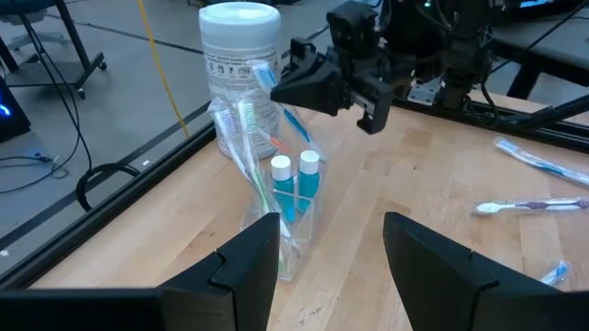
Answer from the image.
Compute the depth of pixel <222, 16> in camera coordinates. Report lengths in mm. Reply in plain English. The camera is separated from pixel <222, 16> by 381 millimeters.
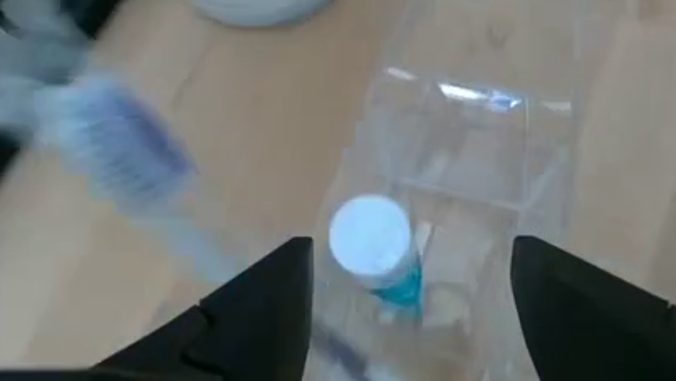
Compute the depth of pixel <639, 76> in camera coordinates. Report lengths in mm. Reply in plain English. The camera is separated from pixel <639, 76> by 245 millimeters.
